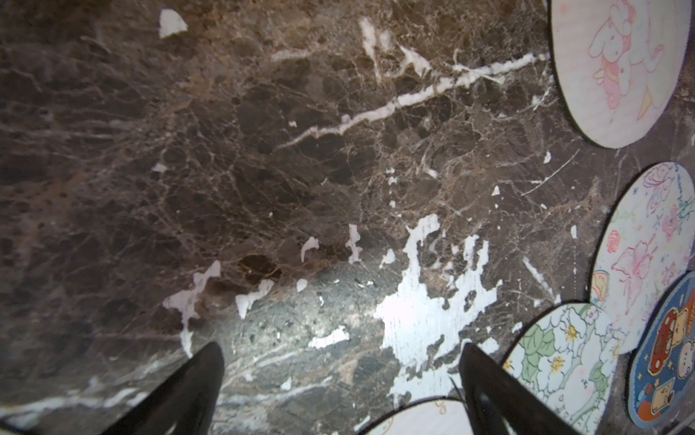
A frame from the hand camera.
> What planar nudge makes the fingers point straight at the moon-print coaster at (619, 41)? Answer in millimeters.
210 millimetres right, then 115 millimetres up
> How far in the gripper's pointing direction does the moon-print coaster at (619, 41) lie beyond the fingertips? Answer in millimeters.
about 157 millimetres
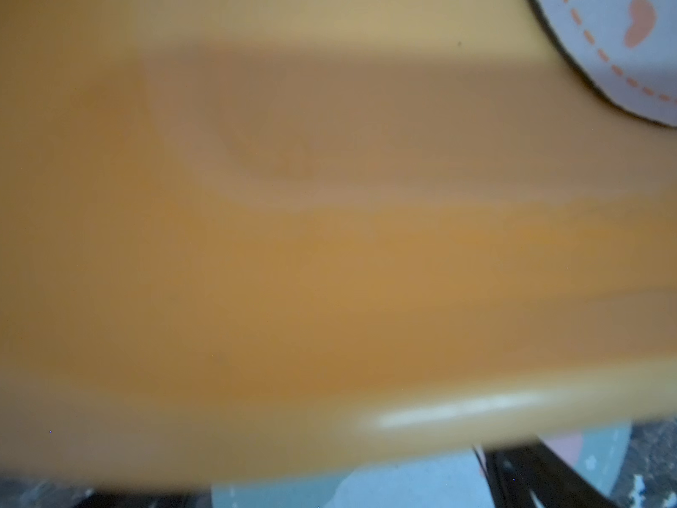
> What planar nudge makes the fingers point straight at the moon-print coaster at (668, 57)? Answer in millimeters.
108 millimetres right, then 100 millimetres up
> How far in the gripper's pointing direction does the moon-print coaster at (668, 57) lie beyond the fingertips? Answer in millimeters.
about 50 millimetres
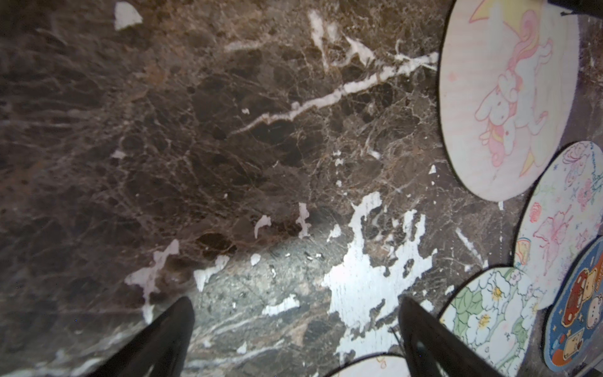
> What planar nudge makes the fingers point straight at the moon-print coaster at (512, 43)? Answer in millimeters.
168 millimetres right, then 107 millimetres up
> How far in the gripper's pointing direction does the moon-print coaster at (512, 43) lie beyond the fingertips? Answer in millimeters.
about 130 millimetres
